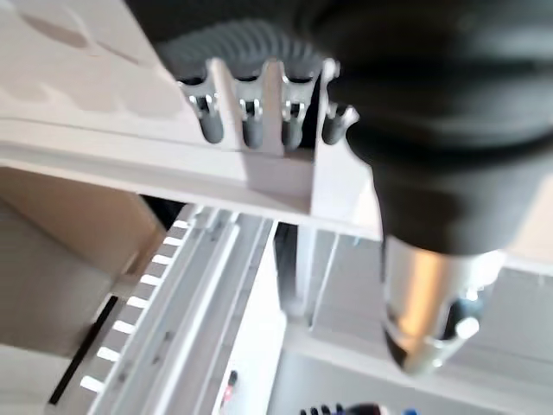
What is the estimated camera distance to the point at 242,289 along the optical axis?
320 mm

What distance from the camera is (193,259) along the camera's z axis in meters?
0.35

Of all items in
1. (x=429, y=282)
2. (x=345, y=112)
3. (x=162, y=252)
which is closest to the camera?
(x=429, y=282)

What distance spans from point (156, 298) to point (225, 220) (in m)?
0.14

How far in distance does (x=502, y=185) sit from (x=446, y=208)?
0.01 meters

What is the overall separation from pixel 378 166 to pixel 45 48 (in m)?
0.28

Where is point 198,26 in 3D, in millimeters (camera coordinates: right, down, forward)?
(-20, -48, 67)

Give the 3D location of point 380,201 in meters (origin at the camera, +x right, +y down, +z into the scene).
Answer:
(0.027, -0.006, 0.075)

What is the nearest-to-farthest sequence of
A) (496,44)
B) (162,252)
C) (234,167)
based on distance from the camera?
(496,44) → (234,167) → (162,252)

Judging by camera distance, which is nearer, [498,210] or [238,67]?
[498,210]

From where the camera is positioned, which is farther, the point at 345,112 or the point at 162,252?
the point at 162,252

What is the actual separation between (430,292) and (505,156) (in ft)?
0.15

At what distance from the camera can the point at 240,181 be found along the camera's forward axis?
276 mm

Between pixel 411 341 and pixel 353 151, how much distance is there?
79 millimetres

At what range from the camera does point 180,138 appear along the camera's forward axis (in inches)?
9.79

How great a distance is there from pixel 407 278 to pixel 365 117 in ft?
0.17

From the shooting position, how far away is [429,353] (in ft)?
0.34

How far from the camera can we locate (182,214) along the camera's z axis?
1.344ft

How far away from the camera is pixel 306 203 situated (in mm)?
261

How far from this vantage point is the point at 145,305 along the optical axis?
0.31 metres

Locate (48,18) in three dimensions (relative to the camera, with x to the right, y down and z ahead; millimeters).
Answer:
(-163, -143, 188)

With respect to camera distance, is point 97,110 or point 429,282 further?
point 97,110

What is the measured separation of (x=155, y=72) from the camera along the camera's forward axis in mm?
201
